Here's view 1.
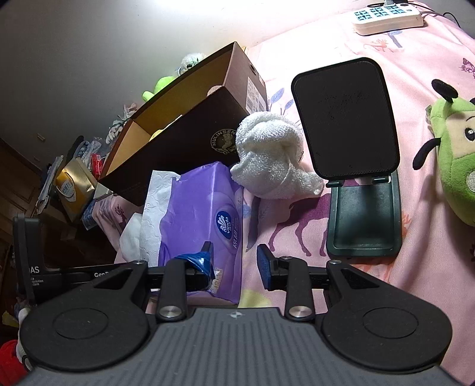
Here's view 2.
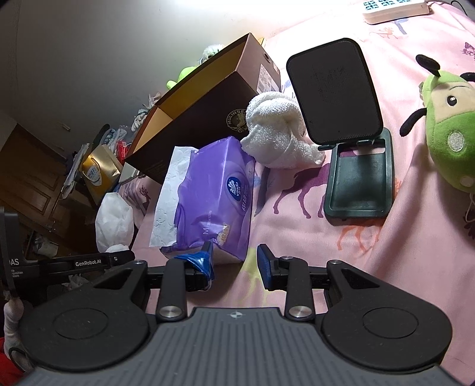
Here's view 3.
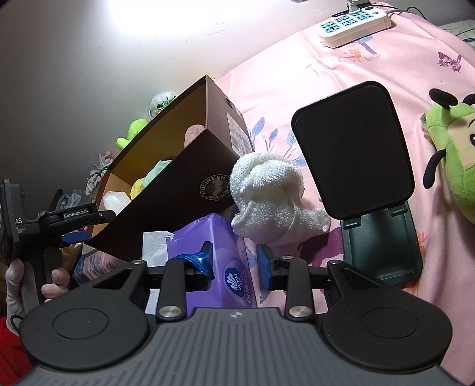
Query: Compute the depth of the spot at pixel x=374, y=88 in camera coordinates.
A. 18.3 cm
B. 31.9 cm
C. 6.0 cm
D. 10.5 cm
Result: D.
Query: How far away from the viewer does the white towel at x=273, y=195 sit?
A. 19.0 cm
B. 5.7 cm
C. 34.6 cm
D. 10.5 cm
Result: A.
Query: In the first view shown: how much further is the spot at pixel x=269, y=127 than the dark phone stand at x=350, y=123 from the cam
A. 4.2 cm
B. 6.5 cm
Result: B.
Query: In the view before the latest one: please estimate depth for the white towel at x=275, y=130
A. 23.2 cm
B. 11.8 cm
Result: A.
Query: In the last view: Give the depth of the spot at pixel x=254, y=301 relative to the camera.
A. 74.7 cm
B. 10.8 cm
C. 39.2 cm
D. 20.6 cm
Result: D.
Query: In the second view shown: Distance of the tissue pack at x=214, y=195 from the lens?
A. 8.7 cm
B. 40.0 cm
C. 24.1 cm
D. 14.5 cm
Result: C.
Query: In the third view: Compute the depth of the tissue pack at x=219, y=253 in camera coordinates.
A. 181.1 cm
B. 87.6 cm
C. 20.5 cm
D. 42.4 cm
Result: C.
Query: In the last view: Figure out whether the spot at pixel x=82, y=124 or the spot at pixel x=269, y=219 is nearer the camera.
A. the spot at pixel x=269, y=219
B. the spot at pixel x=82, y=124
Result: A.
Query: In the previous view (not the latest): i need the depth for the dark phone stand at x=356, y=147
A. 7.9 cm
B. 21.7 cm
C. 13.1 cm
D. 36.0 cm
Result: B.
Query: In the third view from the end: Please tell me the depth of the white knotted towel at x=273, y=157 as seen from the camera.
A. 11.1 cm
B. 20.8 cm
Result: B.
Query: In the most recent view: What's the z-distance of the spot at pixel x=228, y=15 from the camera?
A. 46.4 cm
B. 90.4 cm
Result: A.
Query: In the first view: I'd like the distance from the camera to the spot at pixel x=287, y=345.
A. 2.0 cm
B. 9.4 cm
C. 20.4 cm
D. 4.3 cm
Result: D.
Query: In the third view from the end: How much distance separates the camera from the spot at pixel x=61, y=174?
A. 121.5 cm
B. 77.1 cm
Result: B.
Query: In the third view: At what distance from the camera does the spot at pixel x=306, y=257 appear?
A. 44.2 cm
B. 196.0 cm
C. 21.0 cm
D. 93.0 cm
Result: C.
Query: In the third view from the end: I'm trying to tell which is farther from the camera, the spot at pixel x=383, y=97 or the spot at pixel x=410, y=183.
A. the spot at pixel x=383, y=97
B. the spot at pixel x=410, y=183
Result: B.
